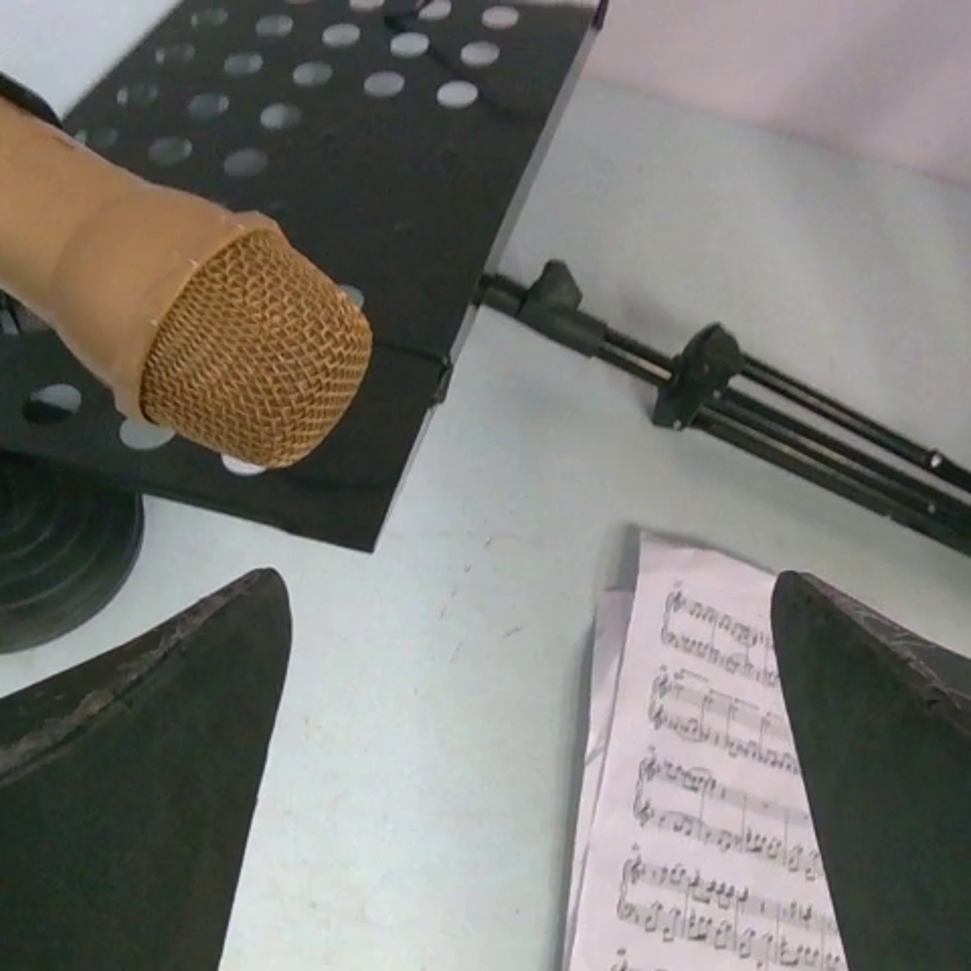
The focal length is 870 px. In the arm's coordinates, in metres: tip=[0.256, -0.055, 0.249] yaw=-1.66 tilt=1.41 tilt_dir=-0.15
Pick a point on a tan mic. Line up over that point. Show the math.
Tan mic: at (81, 223)
Going straight down, the gripper lands at: (323, 818)
Offset right in the image: about -0.087 m
Offset up in the image: about 0.067 m
Image right, in the arm's axes = (cos(yaw), sin(yaw)) = (cos(-1.66), sin(-1.66)) = (-0.089, -0.996)
Image up, in the arm's axes = (-sin(yaw), cos(yaw)) = (0.996, -0.089)
Move = offset right * image right + offset up * image up = -0.087 * (-0.089, -0.996) + 0.067 * (0.996, -0.089) = (0.074, 0.081) m
Target = tip + move = (0.256, -0.055) + (0.074, 0.081) = (0.330, 0.026) m
Length of the move = sqrt(0.074^2 + 0.081^2) = 0.110 m
Lined up before the move (within 0.02 m)? 0.110 >= 0.02, so no
